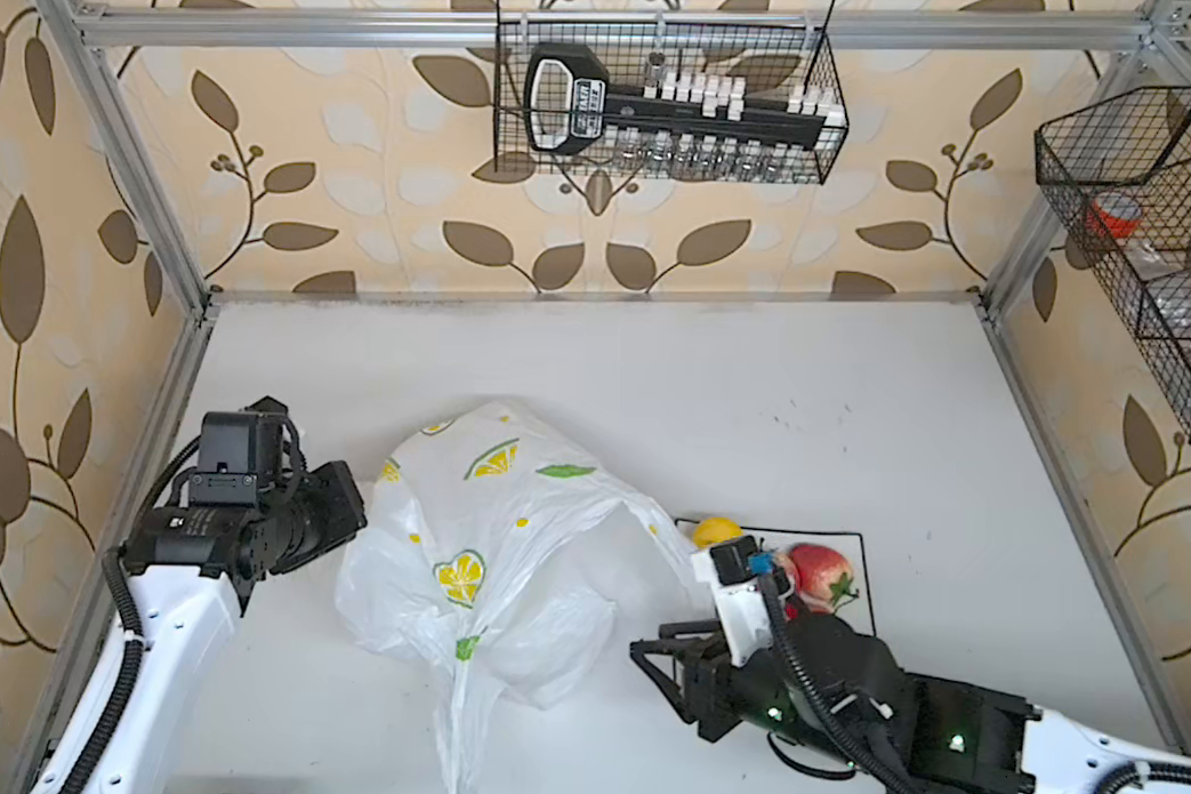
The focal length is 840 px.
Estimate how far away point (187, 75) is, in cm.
100.8
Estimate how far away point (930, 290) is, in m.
1.263
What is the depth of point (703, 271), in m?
1.224
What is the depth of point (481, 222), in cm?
117.0
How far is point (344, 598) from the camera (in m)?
0.785
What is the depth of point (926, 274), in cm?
123.7
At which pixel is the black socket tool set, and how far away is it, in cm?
(571, 107), 86.4 cm
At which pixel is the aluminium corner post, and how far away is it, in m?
(1029, 247), 1.171 m
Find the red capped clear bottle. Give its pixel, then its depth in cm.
(1113, 215), 89.5 cm
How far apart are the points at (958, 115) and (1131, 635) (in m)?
0.639
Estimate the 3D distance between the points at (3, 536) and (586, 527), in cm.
59.6
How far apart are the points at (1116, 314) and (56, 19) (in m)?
1.130
